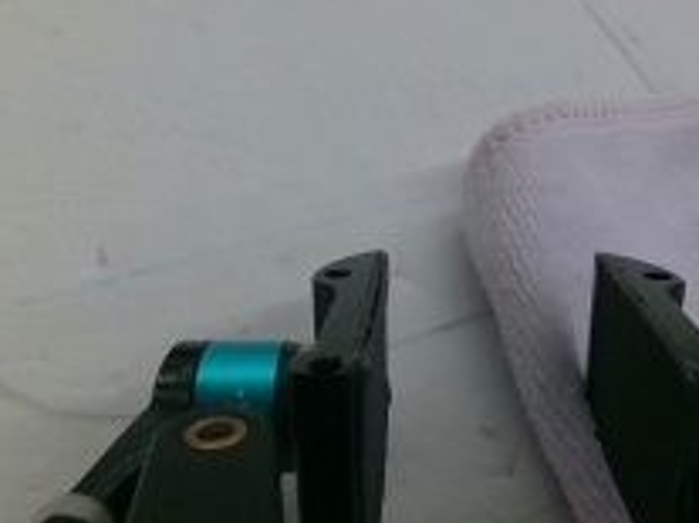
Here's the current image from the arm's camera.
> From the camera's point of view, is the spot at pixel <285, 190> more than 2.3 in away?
yes
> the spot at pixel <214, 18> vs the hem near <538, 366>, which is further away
spot at pixel <214, 18>
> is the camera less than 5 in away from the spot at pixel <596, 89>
no
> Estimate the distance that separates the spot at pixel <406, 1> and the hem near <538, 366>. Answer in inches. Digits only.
4
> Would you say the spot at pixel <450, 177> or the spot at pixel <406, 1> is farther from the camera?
spot at pixel <406, 1>
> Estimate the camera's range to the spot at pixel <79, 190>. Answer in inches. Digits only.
5
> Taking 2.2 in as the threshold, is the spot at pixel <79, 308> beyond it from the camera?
yes
